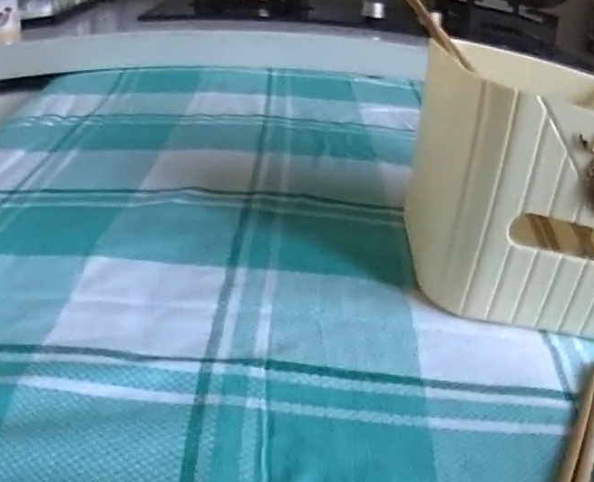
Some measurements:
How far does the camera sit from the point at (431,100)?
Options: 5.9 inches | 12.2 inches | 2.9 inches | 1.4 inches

12.2 inches

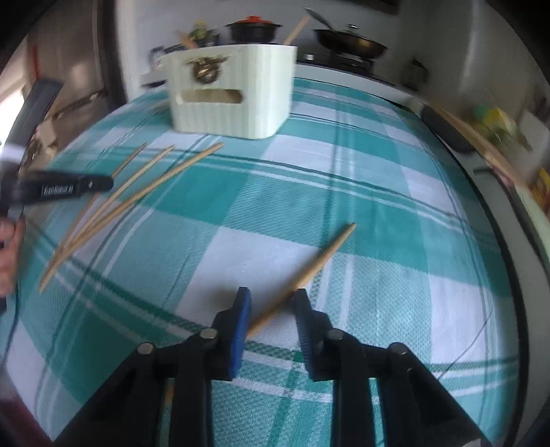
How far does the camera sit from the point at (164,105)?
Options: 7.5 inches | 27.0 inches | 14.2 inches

14.2 inches

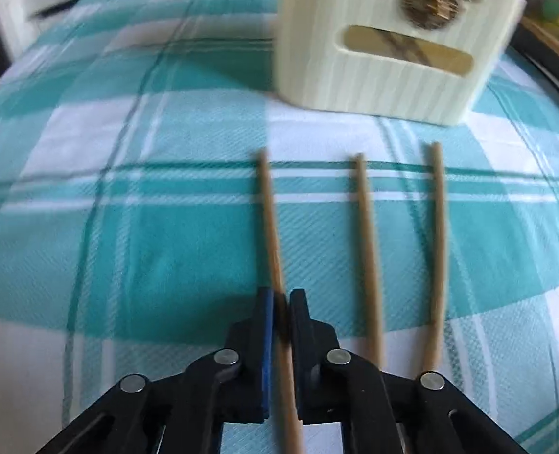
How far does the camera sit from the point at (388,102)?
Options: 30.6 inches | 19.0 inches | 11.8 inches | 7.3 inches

7.3 inches

